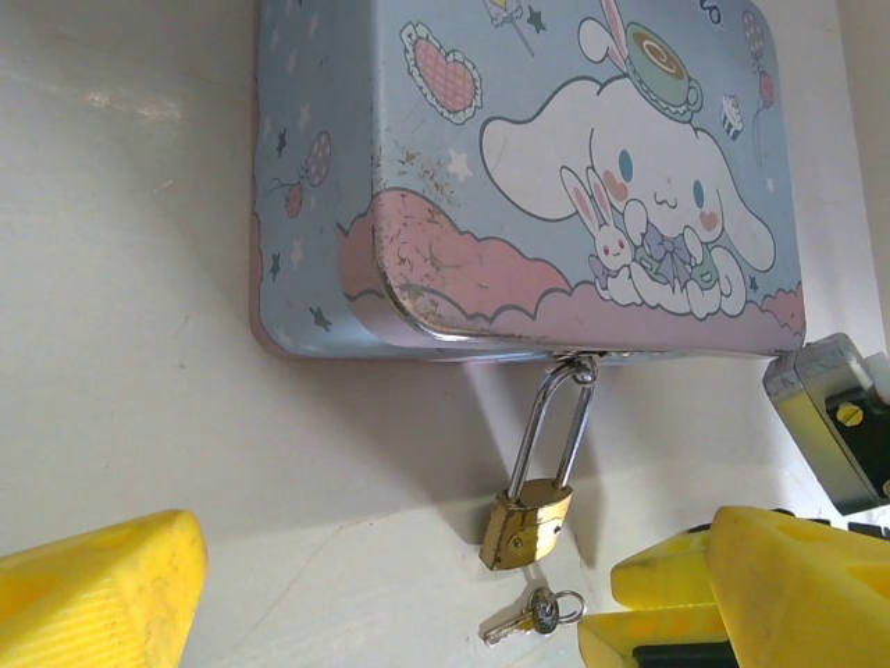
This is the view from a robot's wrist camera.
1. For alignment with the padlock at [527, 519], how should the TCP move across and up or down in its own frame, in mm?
right by 25; down by 60
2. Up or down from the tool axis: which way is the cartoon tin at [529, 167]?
up
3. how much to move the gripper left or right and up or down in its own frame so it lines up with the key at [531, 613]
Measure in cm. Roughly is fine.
right by 3; down by 10
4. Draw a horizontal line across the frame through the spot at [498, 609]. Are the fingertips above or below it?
above
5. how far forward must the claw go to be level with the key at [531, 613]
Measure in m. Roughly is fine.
0.06
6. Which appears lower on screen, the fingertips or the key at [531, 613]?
the key at [531, 613]
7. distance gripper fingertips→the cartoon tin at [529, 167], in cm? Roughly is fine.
8
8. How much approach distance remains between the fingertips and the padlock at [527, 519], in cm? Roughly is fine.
6
